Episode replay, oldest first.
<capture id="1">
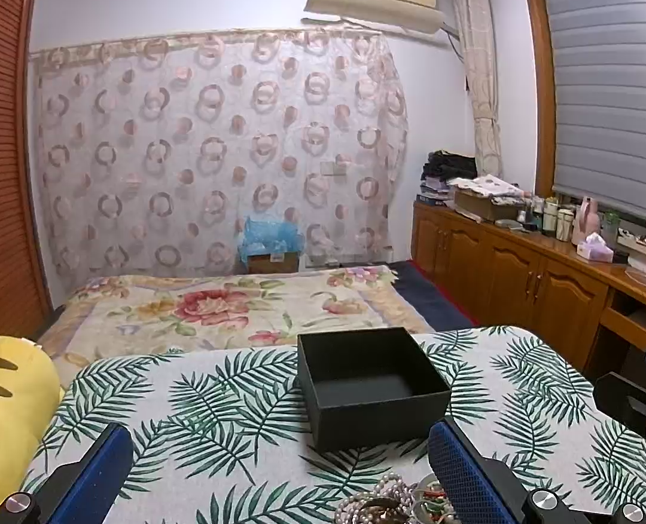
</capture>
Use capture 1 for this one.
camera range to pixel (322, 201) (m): 2.3
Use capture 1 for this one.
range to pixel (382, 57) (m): 2.1
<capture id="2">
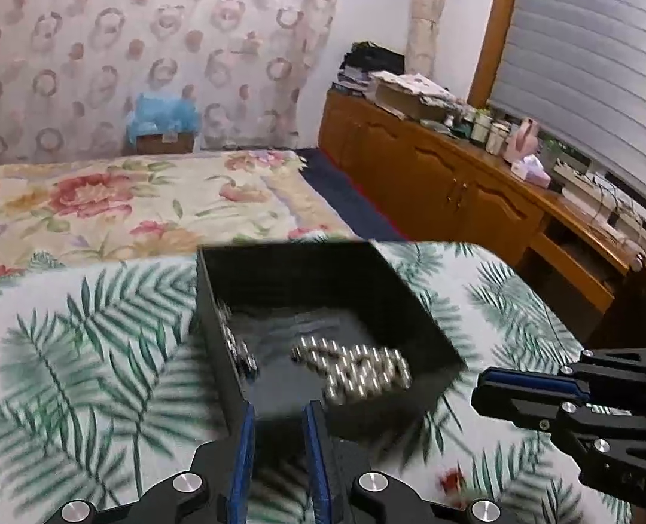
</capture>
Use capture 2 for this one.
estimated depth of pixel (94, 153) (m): 1.6
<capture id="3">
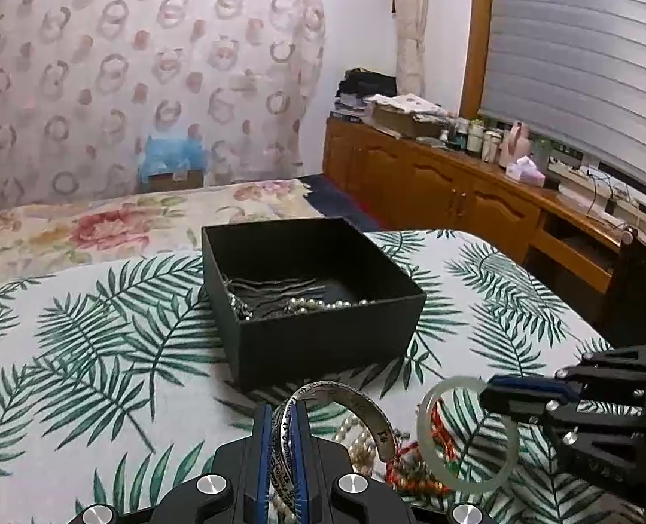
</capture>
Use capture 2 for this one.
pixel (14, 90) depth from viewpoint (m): 1.2
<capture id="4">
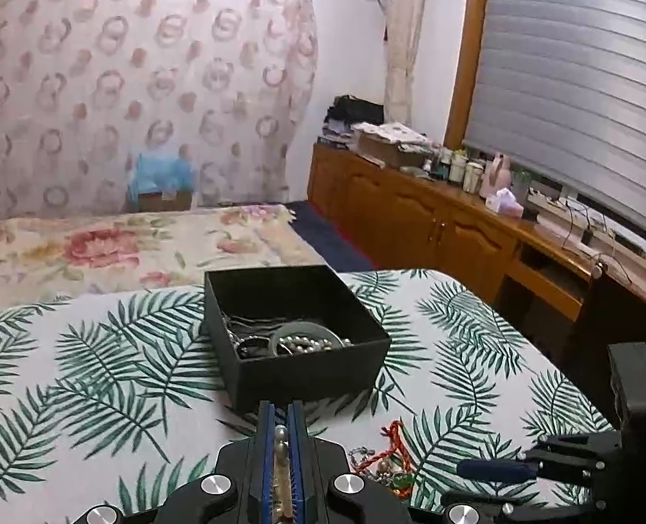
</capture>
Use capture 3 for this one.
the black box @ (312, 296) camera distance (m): 0.3
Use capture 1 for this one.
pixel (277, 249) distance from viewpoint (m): 2.1
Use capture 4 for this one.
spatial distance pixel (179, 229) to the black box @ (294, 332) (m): 1.1
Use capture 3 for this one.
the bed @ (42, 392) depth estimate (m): 0.2
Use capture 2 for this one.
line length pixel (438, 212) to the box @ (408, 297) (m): 1.4
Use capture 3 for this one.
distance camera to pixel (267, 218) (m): 1.2
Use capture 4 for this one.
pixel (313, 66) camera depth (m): 2.1
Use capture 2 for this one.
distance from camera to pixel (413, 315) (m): 0.2
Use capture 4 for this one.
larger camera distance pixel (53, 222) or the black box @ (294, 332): pixel (53, 222)
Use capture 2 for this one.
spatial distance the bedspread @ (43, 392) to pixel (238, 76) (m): 2.0
